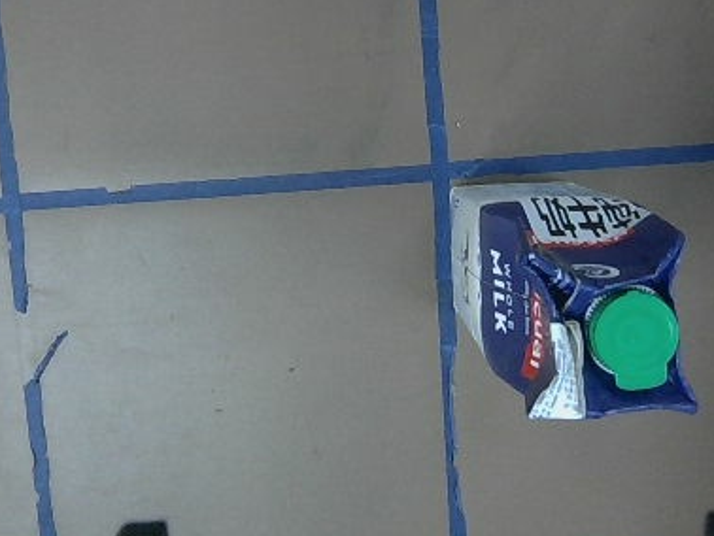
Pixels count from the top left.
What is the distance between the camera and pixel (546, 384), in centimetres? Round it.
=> I'd say 32 cm.
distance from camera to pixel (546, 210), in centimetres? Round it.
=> Somewhere near 38 cm.
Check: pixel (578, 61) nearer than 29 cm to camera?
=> nope
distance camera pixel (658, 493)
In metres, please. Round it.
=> Roughly 0.53 m from the viewpoint.
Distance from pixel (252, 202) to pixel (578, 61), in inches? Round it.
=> About 8 in, straight-line.
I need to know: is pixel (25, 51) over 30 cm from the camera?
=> yep
